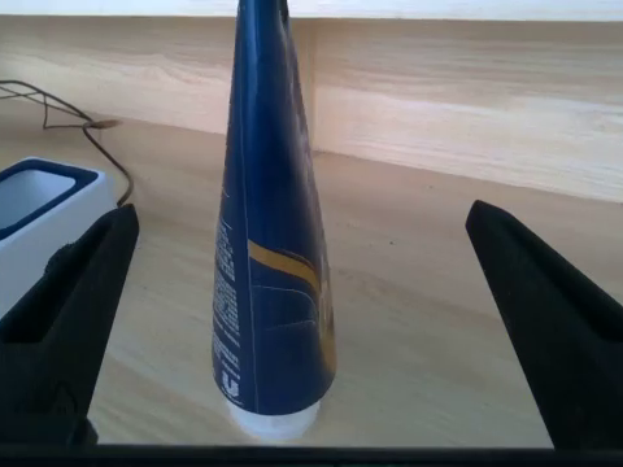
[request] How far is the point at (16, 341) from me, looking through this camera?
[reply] ~0.07m
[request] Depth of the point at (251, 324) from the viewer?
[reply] ~0.14m
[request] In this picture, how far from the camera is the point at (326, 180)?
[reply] ~0.46m
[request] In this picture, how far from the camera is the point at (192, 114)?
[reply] ~0.60m
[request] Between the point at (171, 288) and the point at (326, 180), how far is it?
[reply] ~0.22m
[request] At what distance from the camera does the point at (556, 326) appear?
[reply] ~0.09m
